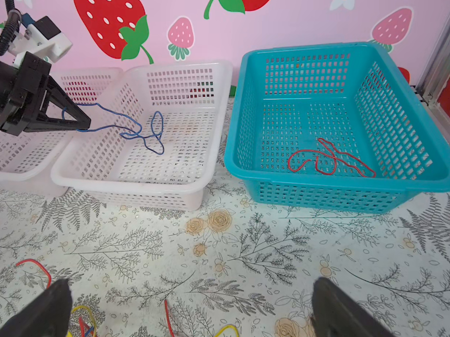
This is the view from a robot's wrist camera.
How far forward, along the gripper's axis, is the white basket near <107, 165> from the tips of the jaws?
(A) 36.7 centimetres
(B) 18.2 centimetres
(C) 25.9 centimetres
(D) 12.8 centimetres
(A)
How far left or right of the fingertips is the white basket near <107, 165>?
(A) 16.4 centimetres to the right
(B) 16.4 centimetres to the left
(B)
